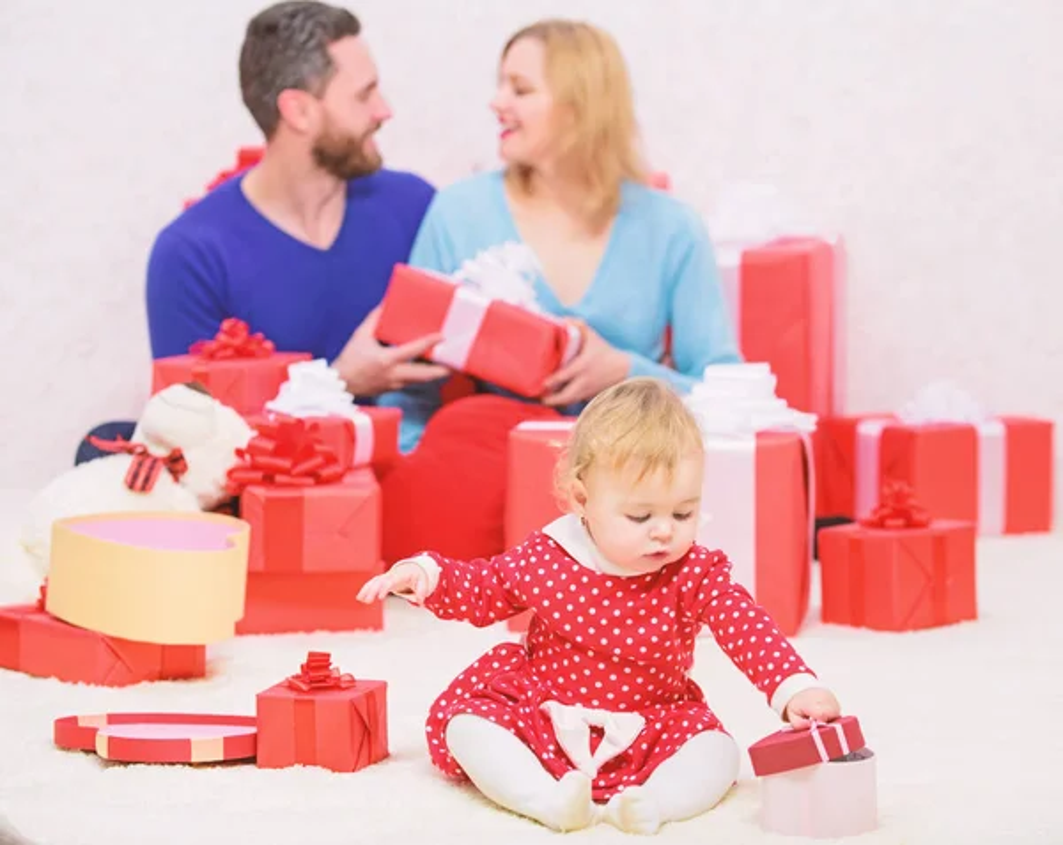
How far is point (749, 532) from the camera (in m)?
3.712
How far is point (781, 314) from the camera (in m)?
4.792
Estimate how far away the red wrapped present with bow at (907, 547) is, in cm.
382.1
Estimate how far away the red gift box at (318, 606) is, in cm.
379.9
